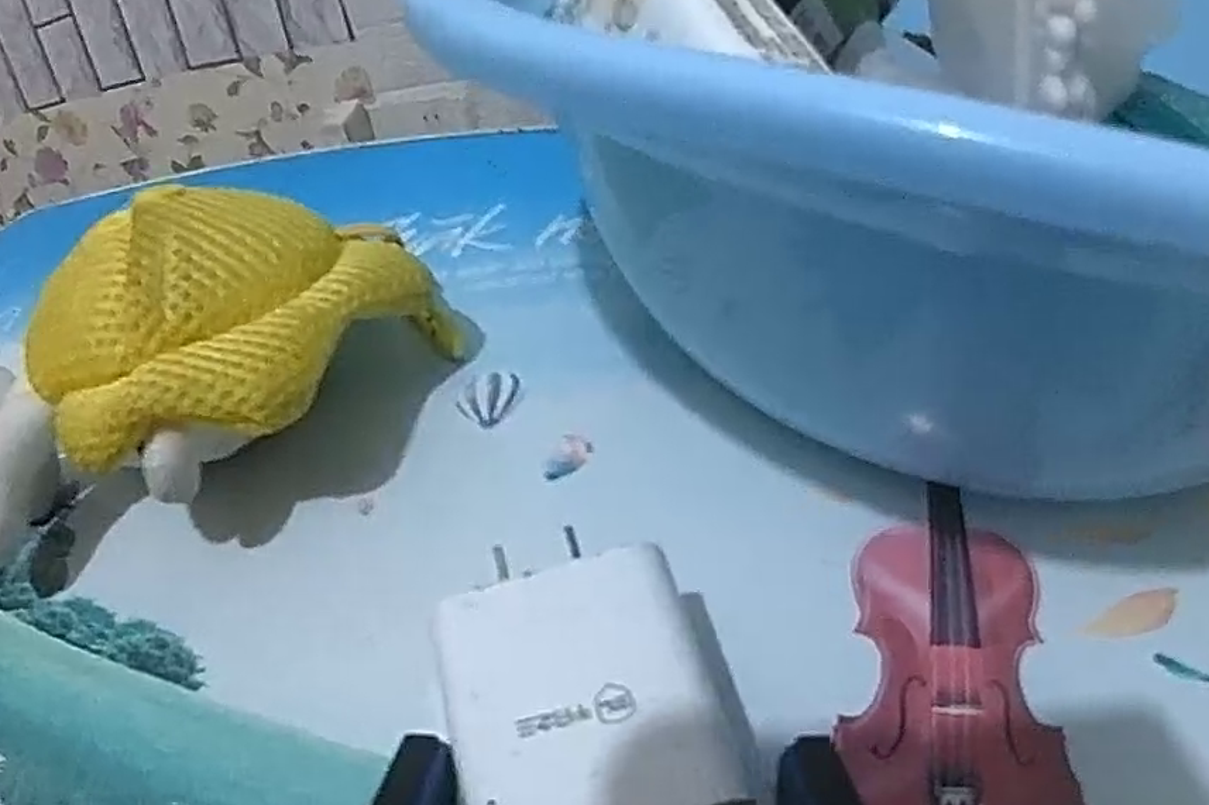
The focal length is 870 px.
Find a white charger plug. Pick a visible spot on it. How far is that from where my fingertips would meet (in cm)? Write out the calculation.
Where the fingertips would meet: pixel (623, 768), depth ≈ 12.9 cm
White charger plug: pixel (598, 764), depth ≈ 11.2 cm
Ahead = object depth - fingertip depth = 11.2 - 12.9 = -1.7 cm
Right of the fingertips ≈ -0.3 cm
Down from the fingertips ≈ -0.5 cm
Total distance = sqrt(ahead^2 + right^2 + down^2) = sqrt((-1.7)^2 + (-0.3)^2 + (-0.5)^2) = 1.8 cm
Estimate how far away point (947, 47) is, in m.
0.118
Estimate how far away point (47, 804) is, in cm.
14.2
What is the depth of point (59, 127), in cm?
86.0
